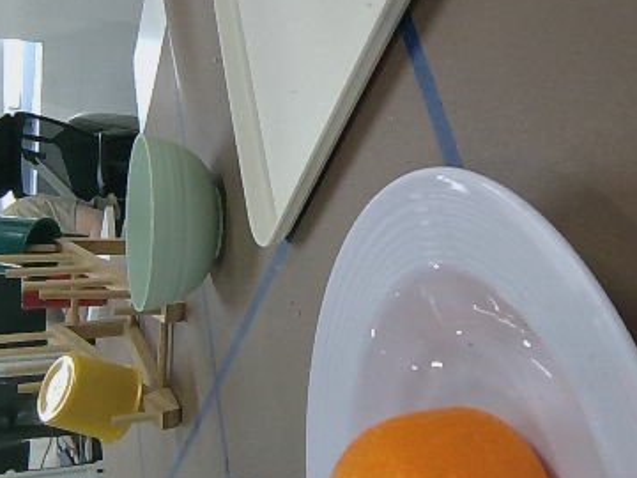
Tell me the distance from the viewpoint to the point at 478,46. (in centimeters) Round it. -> about 28 centimeters
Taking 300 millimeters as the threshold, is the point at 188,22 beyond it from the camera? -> yep
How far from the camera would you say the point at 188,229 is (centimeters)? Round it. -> about 59 centimeters
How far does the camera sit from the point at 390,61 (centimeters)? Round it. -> about 34 centimeters
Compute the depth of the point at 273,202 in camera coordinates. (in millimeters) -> about 497 millimeters
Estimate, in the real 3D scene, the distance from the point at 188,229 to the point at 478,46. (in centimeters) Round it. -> about 35 centimeters
